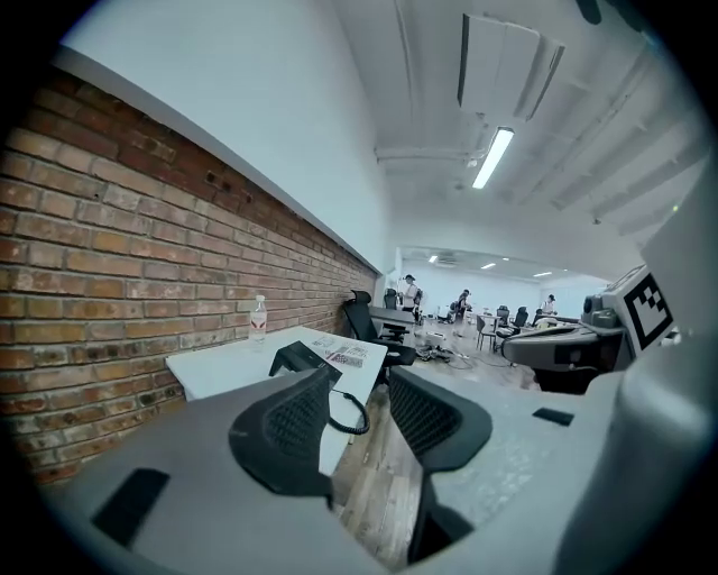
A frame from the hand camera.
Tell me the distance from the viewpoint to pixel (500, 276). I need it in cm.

433.8 cm

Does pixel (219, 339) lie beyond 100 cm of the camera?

No

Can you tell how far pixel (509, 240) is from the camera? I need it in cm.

279.7 cm

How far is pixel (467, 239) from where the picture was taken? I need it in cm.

307.8 cm

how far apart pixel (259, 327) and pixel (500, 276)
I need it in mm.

6000 mm

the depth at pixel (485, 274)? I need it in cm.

446.4 cm

